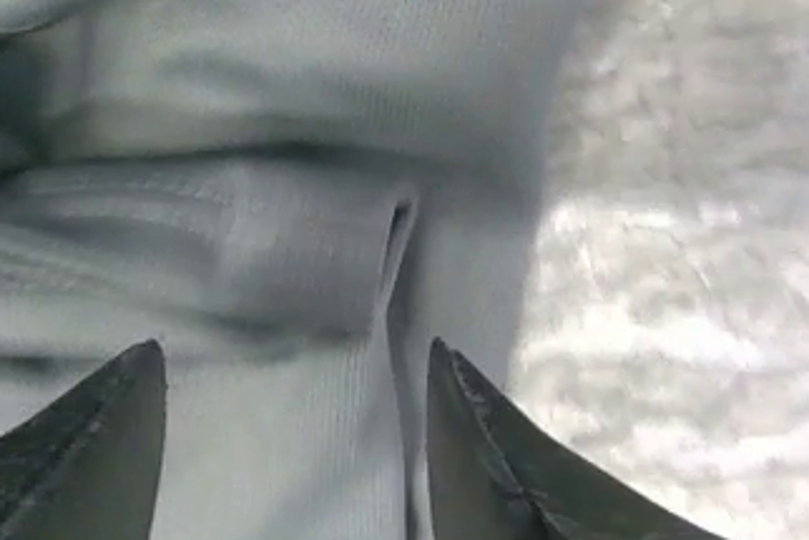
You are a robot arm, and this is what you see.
depth reading for the grey cloth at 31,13 - 162 millimetres
the grey cloth left-right relation to gripper - Left
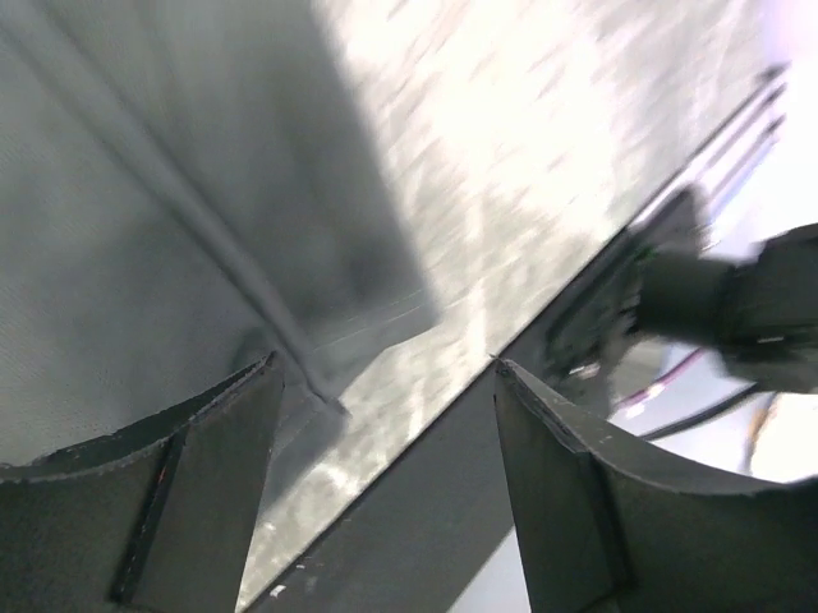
depth reading for the grey cloth at 200,222 - 170 millimetres
the grey cloth at 200,222 left-right relation to gripper - Left
